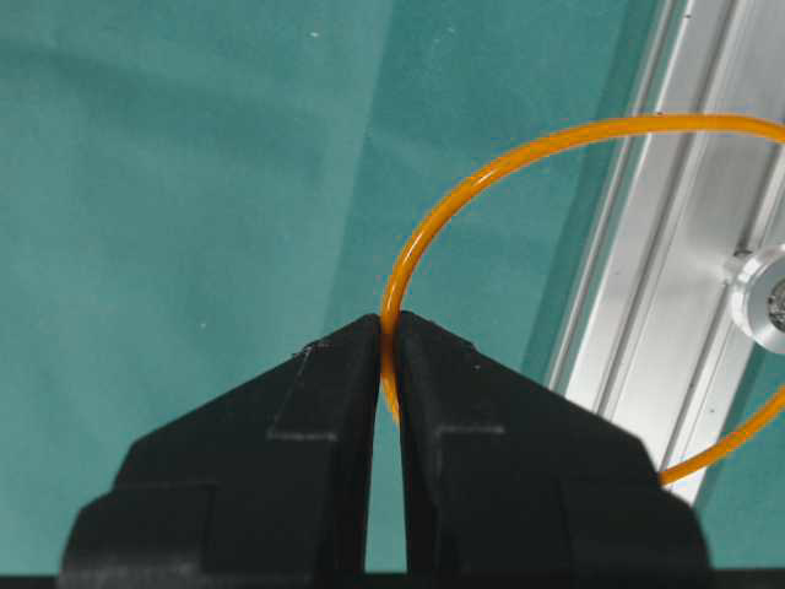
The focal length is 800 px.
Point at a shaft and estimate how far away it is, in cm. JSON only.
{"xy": [763, 301], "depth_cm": 23.5}
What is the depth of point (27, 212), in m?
0.291
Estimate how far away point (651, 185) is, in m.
0.266
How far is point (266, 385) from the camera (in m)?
0.102
